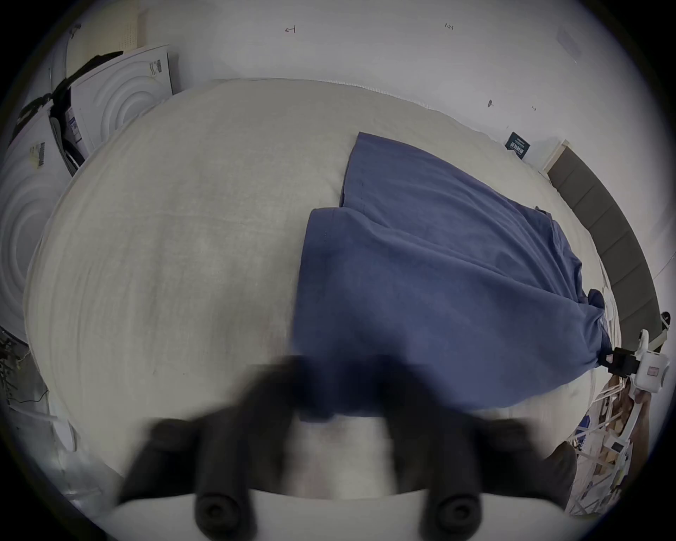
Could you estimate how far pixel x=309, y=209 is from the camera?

around 0.176 m

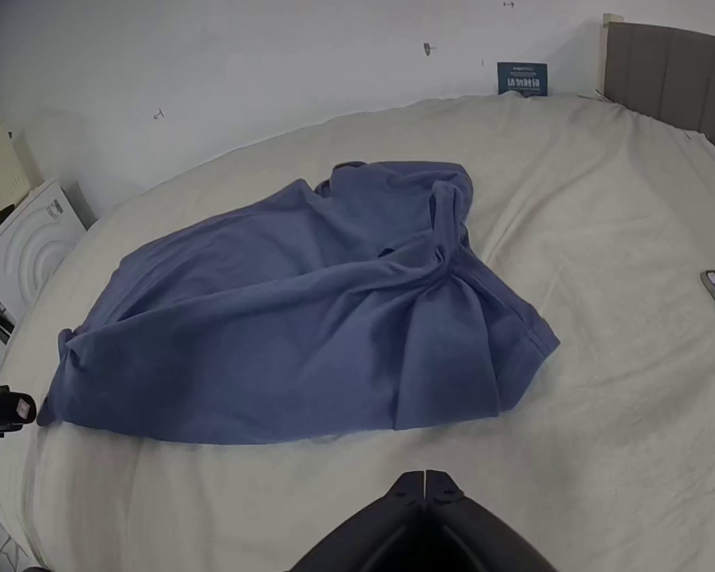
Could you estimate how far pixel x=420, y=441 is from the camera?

around 0.166 m

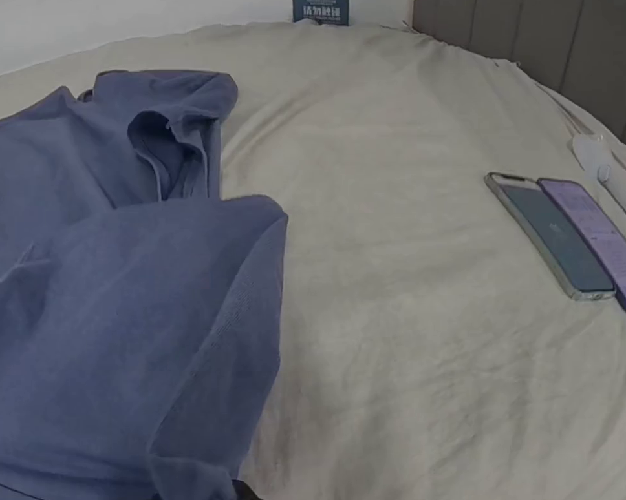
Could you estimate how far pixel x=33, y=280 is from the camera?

around 0.165 m

